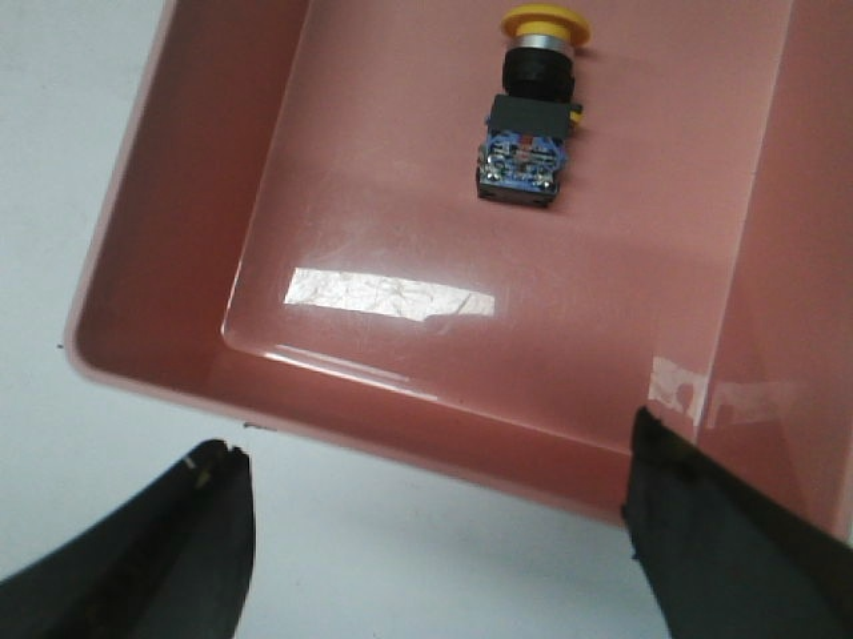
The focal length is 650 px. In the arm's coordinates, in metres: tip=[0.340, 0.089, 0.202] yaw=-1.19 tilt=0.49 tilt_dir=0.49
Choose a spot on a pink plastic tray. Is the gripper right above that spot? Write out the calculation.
Pink plastic tray: at (303, 272)
Where the gripper would land: (459, 430)
Gap right in the image ≈ -0.069 m
Gap up in the image ≈ 0.071 m
Image right, in the arm's axes = (cos(yaw), sin(yaw)) = (cos(-1.19), sin(-1.19)) = (0.372, -0.928)
Image up, in the arm's axes = (-sin(yaw), cos(yaw)) = (0.928, 0.372)
Move = gap right × image right + gap up × image up = -0.069 × (0.372, -0.928) + 0.071 × (0.928, 0.372) = (0.040, 0.090) m
New position = tip + move = (0.340, 0.089) + (0.040, 0.090) = (0.380, 0.179) m
Distance to move = √(0.040² + 0.090²) = 0.098 m
Lined up (within 0.02 m)? 0.098 ≥ 0.02, so no
